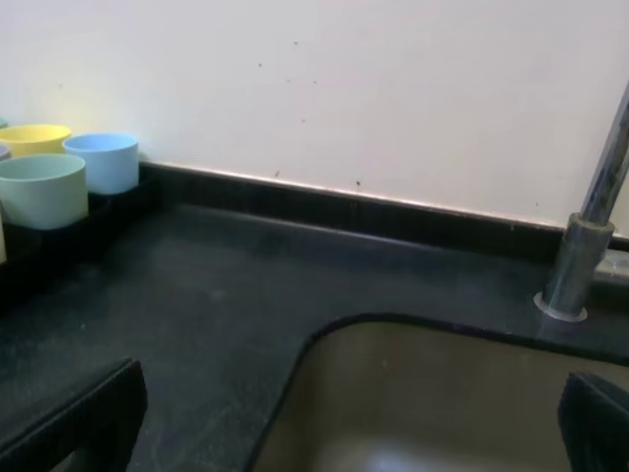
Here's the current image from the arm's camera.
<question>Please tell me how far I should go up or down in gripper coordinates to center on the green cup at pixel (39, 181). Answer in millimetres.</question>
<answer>Down by 56 mm</answer>
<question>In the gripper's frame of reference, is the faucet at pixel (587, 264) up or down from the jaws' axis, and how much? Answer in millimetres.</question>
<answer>Down by 114 mm</answer>
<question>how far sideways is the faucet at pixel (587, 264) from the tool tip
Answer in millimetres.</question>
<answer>Right by 189 mm</answer>
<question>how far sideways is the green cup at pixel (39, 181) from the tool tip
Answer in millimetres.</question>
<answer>Left by 279 mm</answer>
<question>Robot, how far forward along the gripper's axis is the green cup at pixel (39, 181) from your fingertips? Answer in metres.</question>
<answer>About 0.269 m</answer>
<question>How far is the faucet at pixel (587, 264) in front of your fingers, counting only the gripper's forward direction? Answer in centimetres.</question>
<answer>About 23.6 cm</answer>
